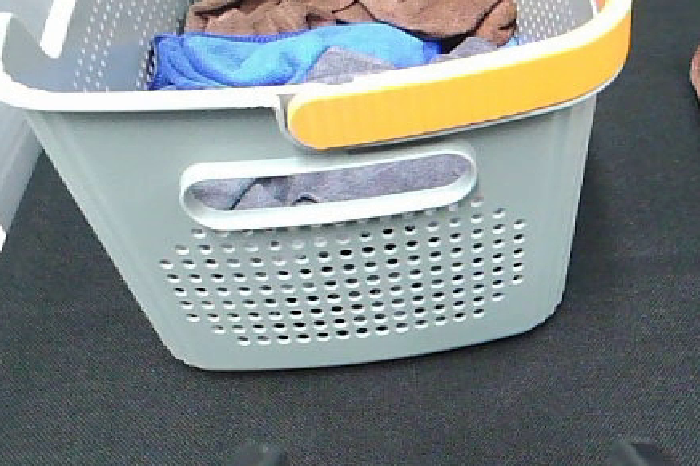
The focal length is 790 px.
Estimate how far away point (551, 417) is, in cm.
40.8
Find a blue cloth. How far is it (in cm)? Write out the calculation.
Position in the image: (194, 61)
Edges: (156, 63), (438, 47)
Size in the image = sqrt((438 - 156)^2 + (63 - 47)^2) = 282 px
True size: about 17.9 cm
Depth = focal length * true size / size in the image = 790 * 17.9 / 282 = 50.1 cm
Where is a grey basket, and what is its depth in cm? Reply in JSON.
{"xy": [450, 266], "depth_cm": 37.8}
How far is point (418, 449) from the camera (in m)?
0.400
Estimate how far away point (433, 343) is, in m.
0.423
